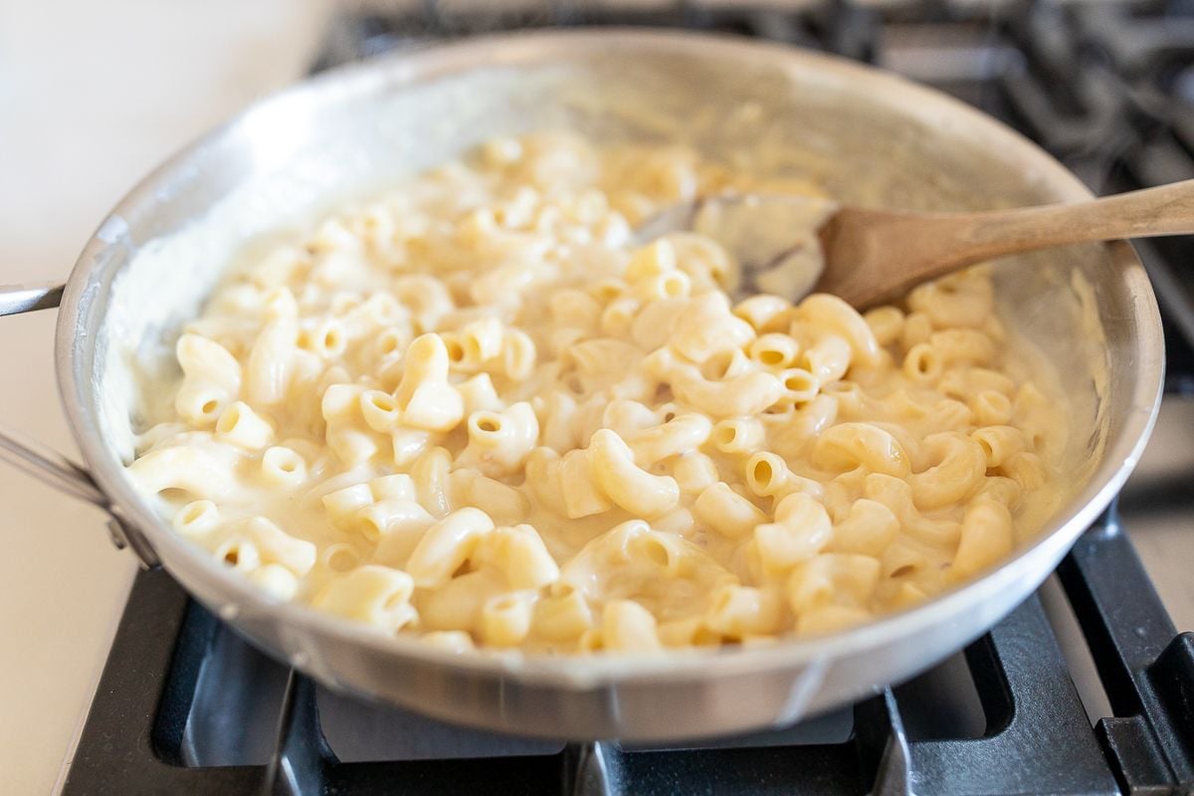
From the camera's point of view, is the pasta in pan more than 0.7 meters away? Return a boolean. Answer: False
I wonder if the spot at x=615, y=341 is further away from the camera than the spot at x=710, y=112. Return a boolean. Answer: False
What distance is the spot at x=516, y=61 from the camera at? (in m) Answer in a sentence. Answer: The distance between the lens and the spot at x=516, y=61 is 0.522 meters.
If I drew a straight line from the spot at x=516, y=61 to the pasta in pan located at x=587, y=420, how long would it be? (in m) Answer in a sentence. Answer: The 3D distance between the spot at x=516, y=61 and the pasta in pan located at x=587, y=420 comes to 0.160 meters.
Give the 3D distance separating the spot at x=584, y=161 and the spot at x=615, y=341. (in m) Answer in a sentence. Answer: distance from the spot at x=584, y=161 to the spot at x=615, y=341 is roughly 0.116 meters
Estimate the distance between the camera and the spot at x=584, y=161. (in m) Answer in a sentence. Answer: The scene depth at the spot at x=584, y=161 is 0.541 meters.
